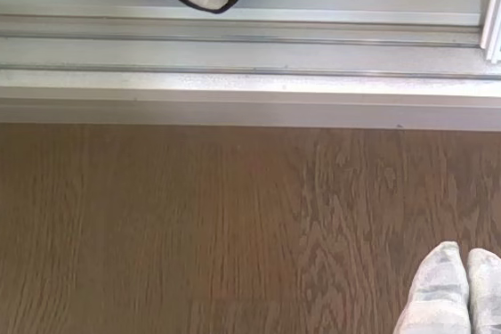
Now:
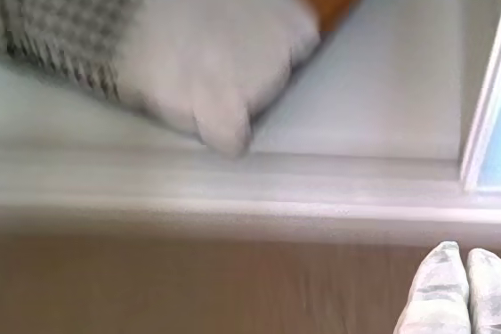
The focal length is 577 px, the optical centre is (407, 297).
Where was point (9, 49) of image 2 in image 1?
out of view
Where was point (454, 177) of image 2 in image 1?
[474, 44]
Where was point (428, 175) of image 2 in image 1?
[445, 42]
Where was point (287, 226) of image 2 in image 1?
[286, 108]
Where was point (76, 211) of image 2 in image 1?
[46, 94]
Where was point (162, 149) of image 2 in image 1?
[139, 19]
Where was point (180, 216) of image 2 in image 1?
[163, 98]
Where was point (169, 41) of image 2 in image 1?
out of view
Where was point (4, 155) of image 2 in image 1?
out of view
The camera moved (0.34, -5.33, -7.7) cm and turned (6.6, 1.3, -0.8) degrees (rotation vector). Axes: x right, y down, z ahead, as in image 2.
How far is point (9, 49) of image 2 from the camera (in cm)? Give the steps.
Match in image 1: out of view, so can't triangulate
Estimated depth: about 70.8 cm
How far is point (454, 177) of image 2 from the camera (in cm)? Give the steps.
Match in image 1: (474, 44)
Lens distortion: small
Corrected for the turn = (474, 44) rotated by (-6.6, -1.3, 0.8) degrees = (461, 121)
Shift in y = 121 - 177 = -56 px
Pixels from centre = 121 - 297 = -176 px
Depth = (focal length * move down - pixels from centre * move ahead) / shift = (577 * (-5.33) - (-176) * (-7.7)) / (-56) = (-3075.41 - 1355.2) / (-56) = -4430.61 / (-56) = 79.1 cm
